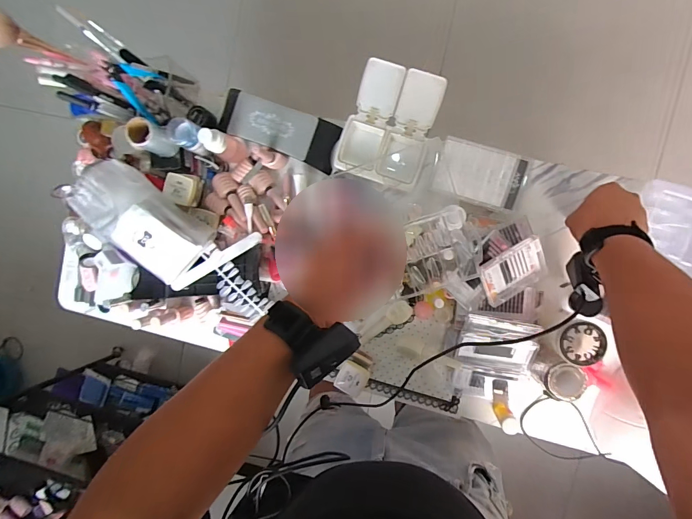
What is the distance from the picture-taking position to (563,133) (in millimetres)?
1254

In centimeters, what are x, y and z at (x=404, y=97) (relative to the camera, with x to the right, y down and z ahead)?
(9.1, -25.2, 57.1)

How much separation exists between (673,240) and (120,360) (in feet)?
5.642

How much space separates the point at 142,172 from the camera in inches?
24.12

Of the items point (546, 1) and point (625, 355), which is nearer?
point (625, 355)

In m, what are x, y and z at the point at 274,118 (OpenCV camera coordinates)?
(-0.115, -0.226, 0.597)

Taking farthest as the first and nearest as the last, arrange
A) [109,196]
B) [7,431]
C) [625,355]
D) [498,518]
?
[7,431]
[109,196]
[498,518]
[625,355]

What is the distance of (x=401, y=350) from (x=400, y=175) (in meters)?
0.294

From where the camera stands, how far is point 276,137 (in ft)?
1.976

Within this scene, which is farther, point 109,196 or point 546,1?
point 546,1

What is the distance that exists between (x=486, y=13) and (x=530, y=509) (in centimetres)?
178.8

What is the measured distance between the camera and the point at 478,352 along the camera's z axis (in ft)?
1.889

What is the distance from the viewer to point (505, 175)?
543mm

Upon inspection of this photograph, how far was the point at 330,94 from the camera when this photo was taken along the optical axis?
54.18 inches

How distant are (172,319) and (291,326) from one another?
35.5 cm

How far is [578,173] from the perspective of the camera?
567 millimetres

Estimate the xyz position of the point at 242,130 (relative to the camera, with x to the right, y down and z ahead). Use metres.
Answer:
(-0.172, -0.214, 0.620)

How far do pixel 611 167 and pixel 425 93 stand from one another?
86.5cm

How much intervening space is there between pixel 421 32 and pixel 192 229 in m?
1.148

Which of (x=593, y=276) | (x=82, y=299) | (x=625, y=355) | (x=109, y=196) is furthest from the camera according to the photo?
(x=82, y=299)

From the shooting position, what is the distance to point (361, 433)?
66.0 cm

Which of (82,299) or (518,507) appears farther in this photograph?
(518,507)

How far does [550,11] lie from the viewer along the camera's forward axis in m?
1.202
